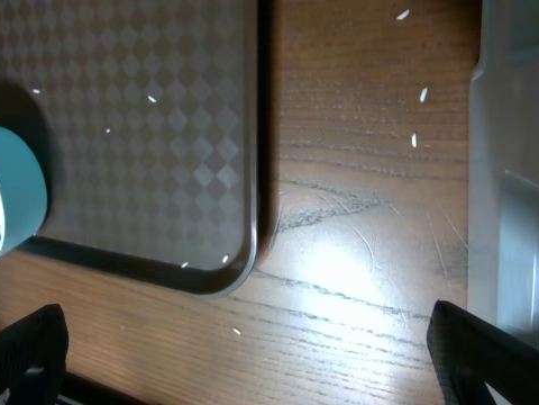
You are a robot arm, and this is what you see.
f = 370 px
Describe the move, relative to the hand, that would put the fingertips at the dark brown tray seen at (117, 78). Use inches. Answer: left by 3.6 inches / up by 1.7 inches / forward by 7.4 inches
